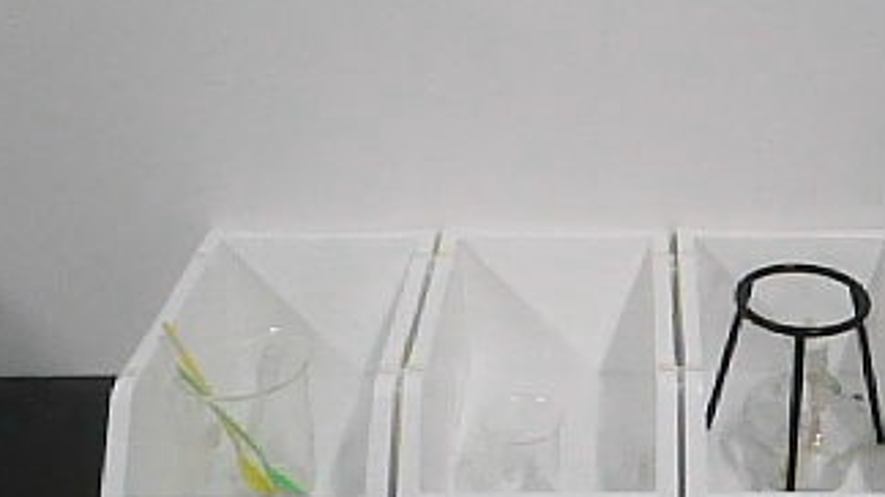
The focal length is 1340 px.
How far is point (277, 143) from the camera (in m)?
0.883
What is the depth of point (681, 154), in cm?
89.5
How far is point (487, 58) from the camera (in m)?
0.867
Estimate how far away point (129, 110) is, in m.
0.880
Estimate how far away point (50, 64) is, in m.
0.871
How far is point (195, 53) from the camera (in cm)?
86.2
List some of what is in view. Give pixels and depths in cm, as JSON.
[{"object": "yellow green stirring rod", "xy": [255, 465], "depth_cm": 82.9}, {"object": "small clear glass dish", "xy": [520, 432], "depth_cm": 87.9}, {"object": "clear glass flask", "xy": [804, 427], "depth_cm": 84.1}, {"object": "black wire tripod stand", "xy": [744, 318], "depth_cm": 91.9}, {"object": "clear glass beaker", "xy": [260, 367], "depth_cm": 92.2}]
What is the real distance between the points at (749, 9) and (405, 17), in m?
0.218
